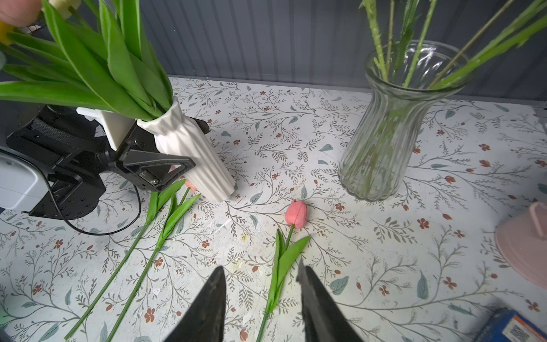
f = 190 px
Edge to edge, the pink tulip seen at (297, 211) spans 3 cm.
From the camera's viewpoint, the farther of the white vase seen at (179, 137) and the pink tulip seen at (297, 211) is the pink tulip.
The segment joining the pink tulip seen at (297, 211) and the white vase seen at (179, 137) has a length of 21 cm.
